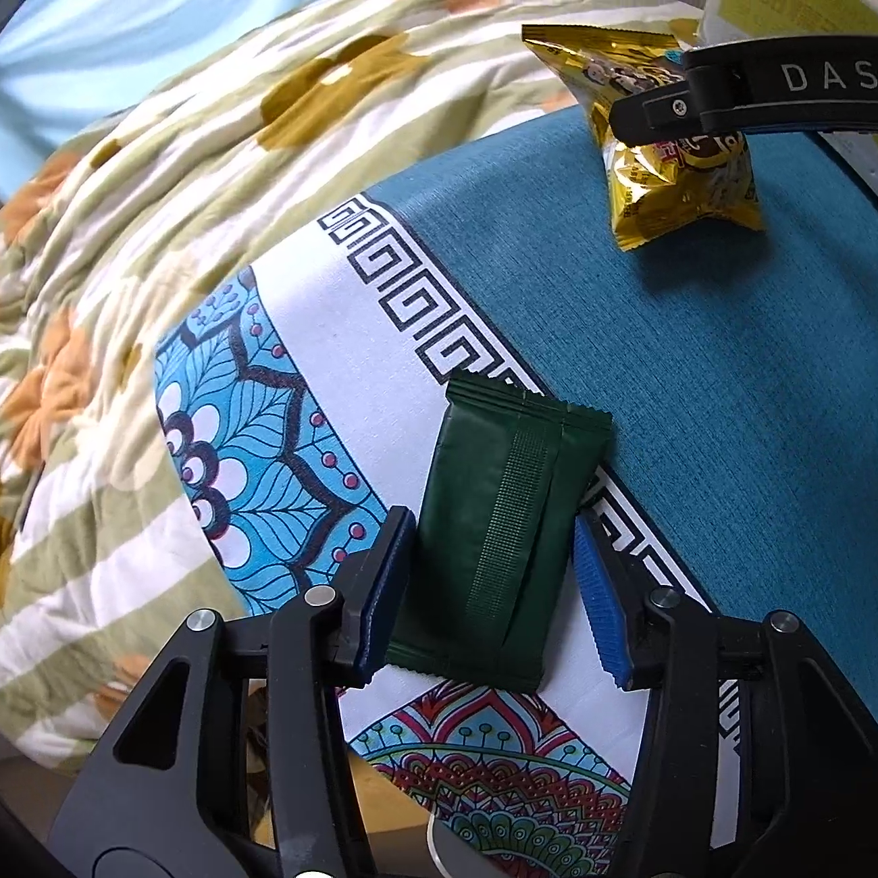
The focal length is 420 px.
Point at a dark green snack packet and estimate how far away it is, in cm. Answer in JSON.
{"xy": [519, 455], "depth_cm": 10.5}
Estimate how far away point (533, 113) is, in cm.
36.8
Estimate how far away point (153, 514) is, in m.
0.301
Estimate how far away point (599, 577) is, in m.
0.082
